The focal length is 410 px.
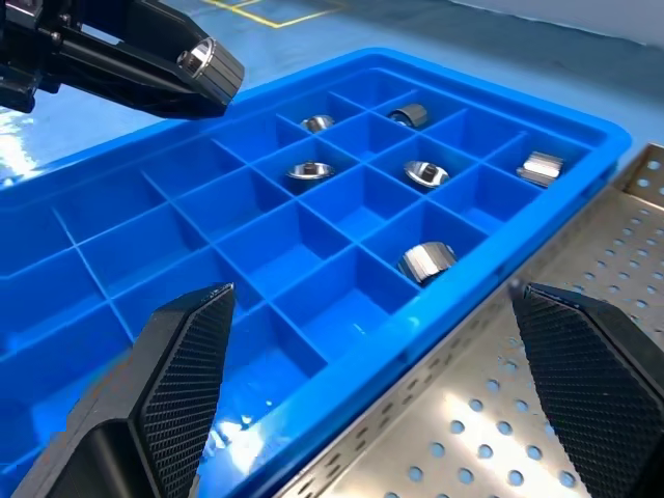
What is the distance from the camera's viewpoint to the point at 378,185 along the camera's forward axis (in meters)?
0.275

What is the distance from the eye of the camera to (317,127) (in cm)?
33.3

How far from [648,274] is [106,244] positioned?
33.6cm

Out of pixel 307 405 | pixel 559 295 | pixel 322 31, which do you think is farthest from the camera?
pixel 322 31

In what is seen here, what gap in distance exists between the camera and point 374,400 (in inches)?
6.53

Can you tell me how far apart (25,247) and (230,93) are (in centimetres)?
16.7

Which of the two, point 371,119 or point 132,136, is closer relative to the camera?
point 132,136

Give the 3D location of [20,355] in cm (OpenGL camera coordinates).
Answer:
(-13.5, -5.0, -18.1)

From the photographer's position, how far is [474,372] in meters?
0.214

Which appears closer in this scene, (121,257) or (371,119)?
(121,257)

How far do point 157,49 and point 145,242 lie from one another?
0.109 meters

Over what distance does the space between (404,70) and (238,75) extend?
216 mm

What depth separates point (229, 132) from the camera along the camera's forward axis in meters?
0.308

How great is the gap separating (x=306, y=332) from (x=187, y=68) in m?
0.143

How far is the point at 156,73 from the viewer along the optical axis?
170mm

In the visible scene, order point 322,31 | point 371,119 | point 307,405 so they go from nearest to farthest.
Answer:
point 307,405 < point 371,119 < point 322,31

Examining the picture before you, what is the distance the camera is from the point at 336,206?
0.916 feet

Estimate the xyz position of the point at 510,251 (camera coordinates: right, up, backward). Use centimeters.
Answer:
(8.9, -0.4, -19.4)

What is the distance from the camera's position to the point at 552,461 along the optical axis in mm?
184

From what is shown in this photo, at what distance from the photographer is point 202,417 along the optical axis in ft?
0.259

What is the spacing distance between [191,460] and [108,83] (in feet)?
0.500

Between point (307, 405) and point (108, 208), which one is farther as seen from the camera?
point (108, 208)

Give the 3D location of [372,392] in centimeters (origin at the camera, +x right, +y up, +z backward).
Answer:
(1.9, -5.8, -16.0)
